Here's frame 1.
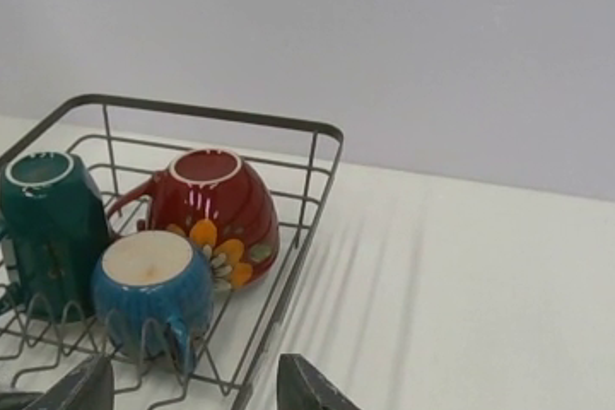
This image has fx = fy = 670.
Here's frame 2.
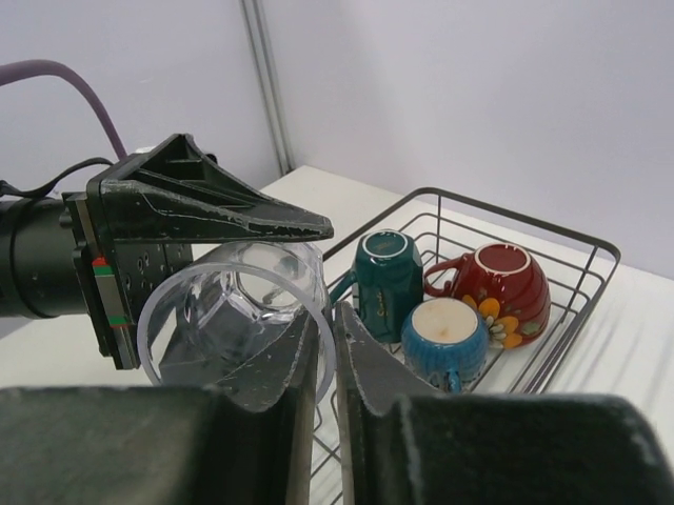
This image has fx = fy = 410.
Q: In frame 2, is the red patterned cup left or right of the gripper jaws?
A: right
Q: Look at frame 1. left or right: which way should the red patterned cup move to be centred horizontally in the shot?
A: right
